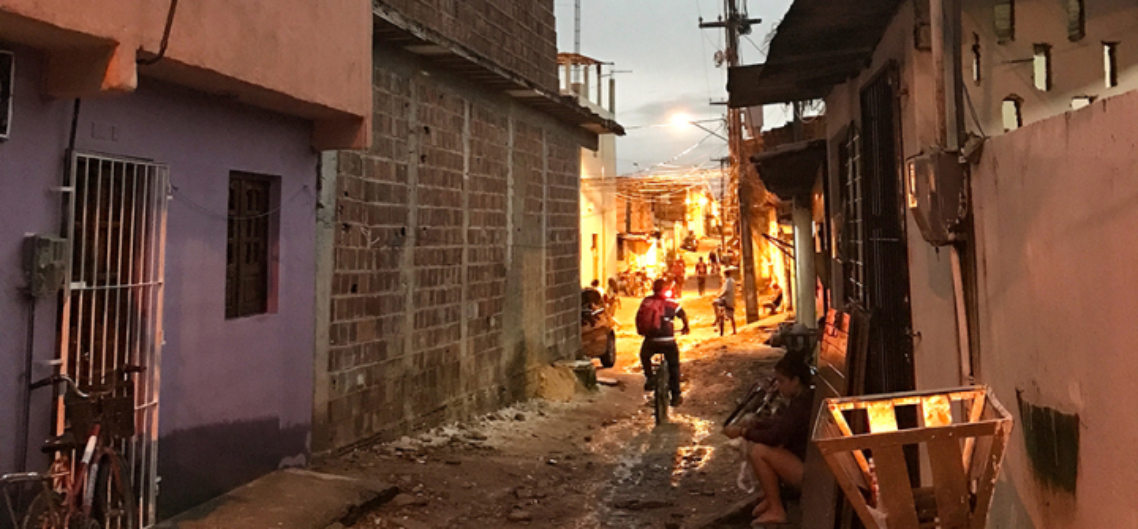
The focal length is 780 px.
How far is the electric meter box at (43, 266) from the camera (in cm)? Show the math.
Edge pixels: (43, 234), (43, 298)
True size ≈ 35.9 cm
Size in pixels = 298 - 234 = 64 px
Distance = focal length * true size / size in pixels = 780 * 35.9 / 64 = 437.5 cm
